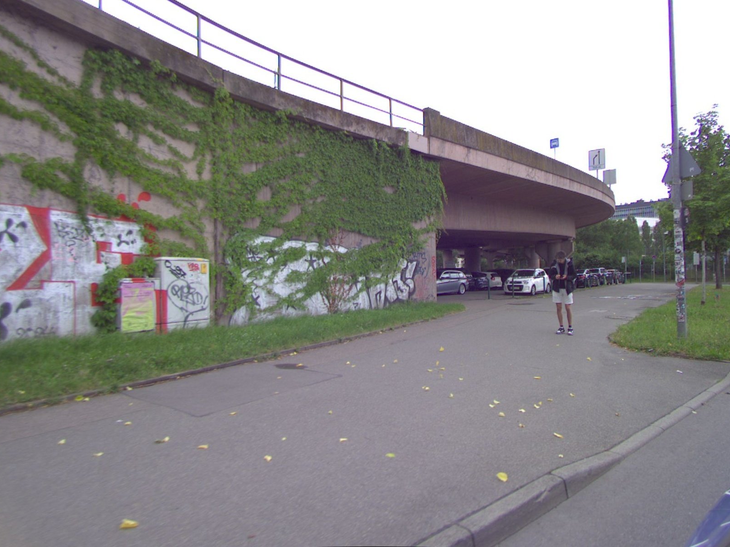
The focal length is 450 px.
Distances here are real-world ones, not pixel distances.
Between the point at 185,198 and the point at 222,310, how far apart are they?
2.51 m

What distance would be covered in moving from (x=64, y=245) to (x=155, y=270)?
64.2 inches

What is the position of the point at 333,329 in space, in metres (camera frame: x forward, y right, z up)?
(9.03, -0.63, -1.07)

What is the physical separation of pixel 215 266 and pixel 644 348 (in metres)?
8.84

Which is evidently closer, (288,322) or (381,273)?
(288,322)

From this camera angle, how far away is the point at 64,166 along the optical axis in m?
7.60

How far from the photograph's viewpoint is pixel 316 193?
12.8 meters

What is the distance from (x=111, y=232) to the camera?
836 cm

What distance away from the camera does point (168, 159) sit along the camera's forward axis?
9360 millimetres

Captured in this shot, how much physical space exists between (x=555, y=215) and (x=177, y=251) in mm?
35332

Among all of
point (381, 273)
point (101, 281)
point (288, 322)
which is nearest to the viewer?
point (101, 281)

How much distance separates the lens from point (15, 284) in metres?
6.99

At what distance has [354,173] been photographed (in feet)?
46.0

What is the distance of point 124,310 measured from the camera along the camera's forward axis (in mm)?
8183

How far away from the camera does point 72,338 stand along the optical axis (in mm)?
6958

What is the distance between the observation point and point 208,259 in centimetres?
972

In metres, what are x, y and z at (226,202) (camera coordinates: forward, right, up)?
(10.47, -3.16, 1.58)

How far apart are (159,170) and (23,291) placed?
323 cm

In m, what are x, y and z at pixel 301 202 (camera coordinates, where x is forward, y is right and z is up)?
(12.42, -1.73, 1.89)

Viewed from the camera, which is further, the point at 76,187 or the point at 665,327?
the point at 665,327

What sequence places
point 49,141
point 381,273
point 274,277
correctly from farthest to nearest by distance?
point 381,273 > point 274,277 > point 49,141

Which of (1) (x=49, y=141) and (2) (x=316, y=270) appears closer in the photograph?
(1) (x=49, y=141)

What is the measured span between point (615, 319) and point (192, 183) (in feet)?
37.7
